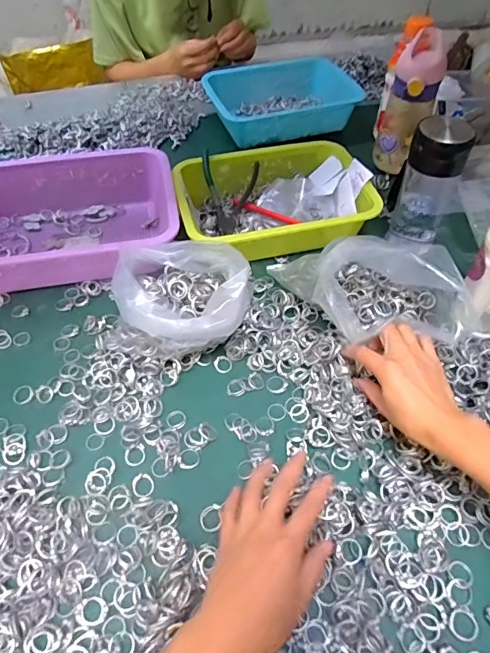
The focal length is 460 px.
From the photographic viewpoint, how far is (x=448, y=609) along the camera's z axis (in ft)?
1.235

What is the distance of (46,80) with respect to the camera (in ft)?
4.353

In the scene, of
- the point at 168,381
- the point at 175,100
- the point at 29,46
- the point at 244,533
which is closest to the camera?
the point at 244,533

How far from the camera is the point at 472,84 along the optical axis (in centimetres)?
101.6

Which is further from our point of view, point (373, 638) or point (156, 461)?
point (156, 461)

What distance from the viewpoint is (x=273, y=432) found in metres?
0.479

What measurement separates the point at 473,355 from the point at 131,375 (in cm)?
39.2

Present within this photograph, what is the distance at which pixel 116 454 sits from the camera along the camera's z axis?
46.4 centimetres

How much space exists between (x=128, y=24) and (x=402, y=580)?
3.735ft

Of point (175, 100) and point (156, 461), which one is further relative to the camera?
point (175, 100)

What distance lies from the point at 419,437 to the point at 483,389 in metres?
0.136

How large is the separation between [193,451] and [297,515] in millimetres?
147

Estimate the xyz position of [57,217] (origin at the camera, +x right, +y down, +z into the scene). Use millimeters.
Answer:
(-283, -165, 687)

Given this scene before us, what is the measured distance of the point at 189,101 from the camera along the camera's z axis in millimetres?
921

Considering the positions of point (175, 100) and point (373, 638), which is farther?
point (175, 100)

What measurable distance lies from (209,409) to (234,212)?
12.85 inches

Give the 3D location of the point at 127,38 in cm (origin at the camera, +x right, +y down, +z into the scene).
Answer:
(-26.6, -64.9, 102.3)

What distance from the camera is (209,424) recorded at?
48.2 centimetres

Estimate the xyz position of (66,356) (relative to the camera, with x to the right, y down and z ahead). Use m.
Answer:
(-0.209, 0.036, 0.538)

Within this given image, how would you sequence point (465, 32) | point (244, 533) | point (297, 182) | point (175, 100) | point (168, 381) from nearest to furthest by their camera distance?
point (244, 533), point (168, 381), point (297, 182), point (175, 100), point (465, 32)

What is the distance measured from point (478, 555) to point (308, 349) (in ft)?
0.830

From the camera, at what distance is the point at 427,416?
1.356ft

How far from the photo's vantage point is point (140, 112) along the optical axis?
33.38 inches
